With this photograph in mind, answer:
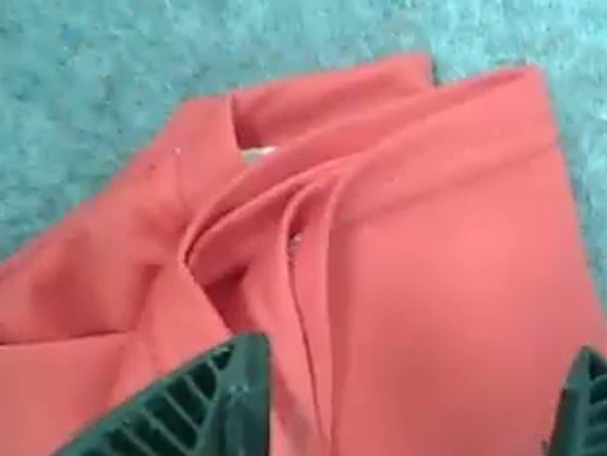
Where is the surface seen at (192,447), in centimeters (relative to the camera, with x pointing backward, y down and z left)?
(-10.7, 2.6, 1.3)

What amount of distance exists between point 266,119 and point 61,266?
5.5 centimetres

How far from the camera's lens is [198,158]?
193 millimetres

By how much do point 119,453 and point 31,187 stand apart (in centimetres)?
11.3

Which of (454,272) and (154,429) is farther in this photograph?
(454,272)

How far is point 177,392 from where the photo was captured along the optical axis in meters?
0.117

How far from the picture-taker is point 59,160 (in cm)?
20.2

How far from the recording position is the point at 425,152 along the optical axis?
0.641 ft

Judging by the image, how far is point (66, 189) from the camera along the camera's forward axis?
20.3 centimetres

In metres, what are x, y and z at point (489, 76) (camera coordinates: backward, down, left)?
(-0.202, -0.035, -0.044)

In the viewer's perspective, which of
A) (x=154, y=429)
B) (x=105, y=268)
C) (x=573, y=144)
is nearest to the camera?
(x=154, y=429)

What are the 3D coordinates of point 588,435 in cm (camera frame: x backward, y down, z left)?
(-10.8, 2.6, -3.5)

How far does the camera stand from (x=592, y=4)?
0.211m

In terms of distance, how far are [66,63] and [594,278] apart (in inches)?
5.46

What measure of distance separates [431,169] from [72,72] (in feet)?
0.276

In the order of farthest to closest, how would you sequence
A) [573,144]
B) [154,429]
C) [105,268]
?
[573,144]
[105,268]
[154,429]

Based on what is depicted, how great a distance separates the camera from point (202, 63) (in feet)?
0.663

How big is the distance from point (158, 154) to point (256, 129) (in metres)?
0.023

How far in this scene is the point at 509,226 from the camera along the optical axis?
201 millimetres

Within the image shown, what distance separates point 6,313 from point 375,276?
0.079 metres

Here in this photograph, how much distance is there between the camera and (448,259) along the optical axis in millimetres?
199

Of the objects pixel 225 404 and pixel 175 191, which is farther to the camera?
pixel 175 191
